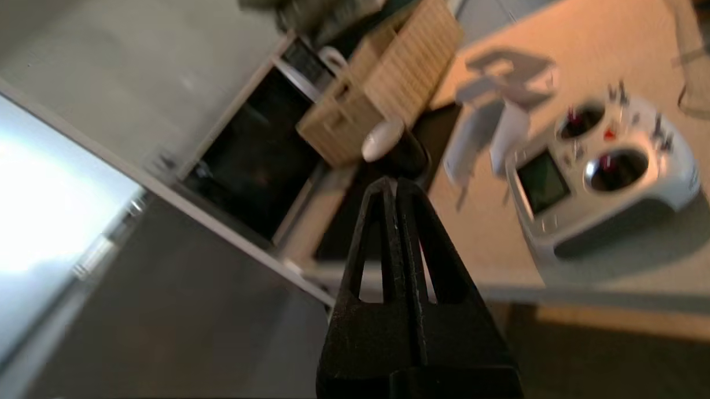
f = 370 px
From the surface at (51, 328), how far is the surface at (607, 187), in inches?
Best guess: 28.4 inches.
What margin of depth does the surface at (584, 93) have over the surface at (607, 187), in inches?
Estimated 7.3 inches.
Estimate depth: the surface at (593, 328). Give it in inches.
Estimated at 46.7 inches.
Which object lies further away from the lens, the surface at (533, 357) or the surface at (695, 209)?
The surface at (533, 357) is further.
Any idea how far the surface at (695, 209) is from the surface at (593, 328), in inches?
Roughly 40.5 inches.
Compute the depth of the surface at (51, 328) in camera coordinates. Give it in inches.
Maybe 20.6 inches.
